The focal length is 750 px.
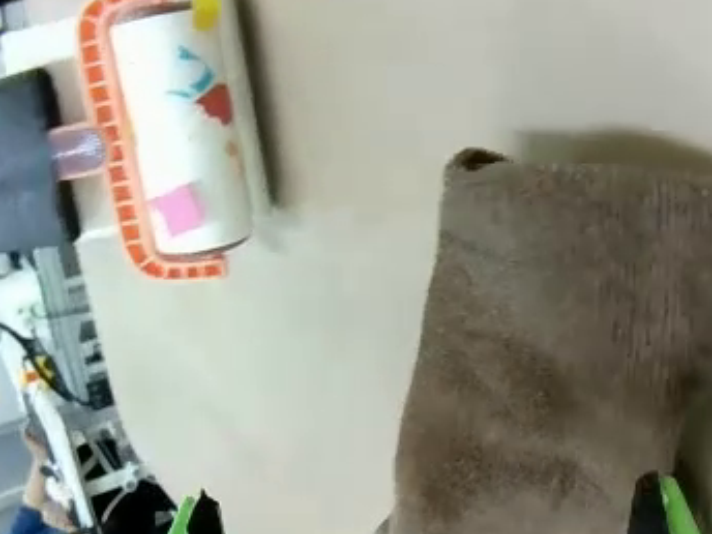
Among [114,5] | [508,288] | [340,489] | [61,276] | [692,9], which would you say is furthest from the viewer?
[61,276]

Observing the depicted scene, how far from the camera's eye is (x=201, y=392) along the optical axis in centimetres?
51.6

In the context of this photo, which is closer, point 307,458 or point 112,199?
point 112,199

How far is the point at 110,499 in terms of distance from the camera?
2.14 meters

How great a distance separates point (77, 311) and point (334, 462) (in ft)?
5.79

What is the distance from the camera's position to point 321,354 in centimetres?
34.4

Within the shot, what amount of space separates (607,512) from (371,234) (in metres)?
0.14

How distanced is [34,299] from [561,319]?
6.484 ft

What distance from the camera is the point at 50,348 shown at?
1.96m

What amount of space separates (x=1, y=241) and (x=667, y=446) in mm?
284

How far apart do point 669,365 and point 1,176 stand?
0.28 meters

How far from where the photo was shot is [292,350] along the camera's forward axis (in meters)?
0.37

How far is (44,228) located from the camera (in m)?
0.32

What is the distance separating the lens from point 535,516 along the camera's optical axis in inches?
7.71

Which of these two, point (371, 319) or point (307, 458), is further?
point (307, 458)

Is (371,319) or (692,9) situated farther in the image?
(371,319)

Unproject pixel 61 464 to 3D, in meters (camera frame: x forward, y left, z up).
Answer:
(2.215, 0.928, -0.630)

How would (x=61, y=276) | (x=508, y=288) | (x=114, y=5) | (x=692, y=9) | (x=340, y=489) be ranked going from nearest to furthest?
(x=692, y=9) → (x=508, y=288) → (x=114, y=5) → (x=340, y=489) → (x=61, y=276)

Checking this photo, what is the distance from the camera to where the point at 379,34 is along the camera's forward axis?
0.806 ft

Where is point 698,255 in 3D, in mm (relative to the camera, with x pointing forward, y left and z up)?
(154, -75, 3)

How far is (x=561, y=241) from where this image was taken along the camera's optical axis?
6.81 inches

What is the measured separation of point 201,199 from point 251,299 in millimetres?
105

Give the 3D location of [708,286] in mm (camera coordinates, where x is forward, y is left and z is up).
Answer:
(155, -78, -4)
